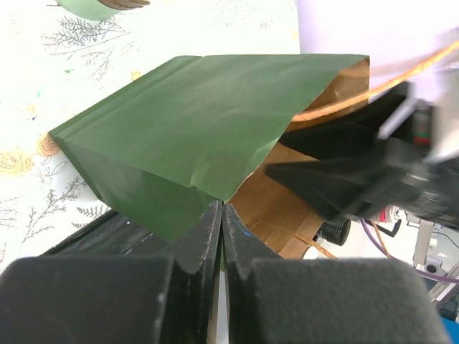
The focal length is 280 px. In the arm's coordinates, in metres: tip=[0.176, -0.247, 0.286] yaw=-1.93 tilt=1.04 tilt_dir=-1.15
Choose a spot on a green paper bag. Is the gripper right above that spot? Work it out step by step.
Green paper bag: pixel (171, 145)
Spot straight below the gripper: (178, 196)
Gap right in the image ≈ 0.019 m, after correcting for the viewing angle (in raw pixels, the point is left of the landing spot)
Gap up in the image ≈ 0.026 m
Image right, in the arm's axes = (cos(yaw), sin(yaw)) = (cos(-1.93), sin(-1.93)) = (-0.352, -0.936)
Image up, in the arm's axes = (-sin(yaw), cos(yaw)) = (0.936, -0.352)
Move = gap right · image right + gap up · image up = 0.019 · (-0.352, -0.936) + 0.026 · (0.936, -0.352) = (0.018, -0.027) m
New position = tip + move = (0.176, -0.247) + (0.018, -0.027) = (0.194, -0.274) m
Distance to move = √(0.018² + (-0.027)²) = 0.032 m
Lined up (within 0.02 m)? 0.032 ≥ 0.02, so no
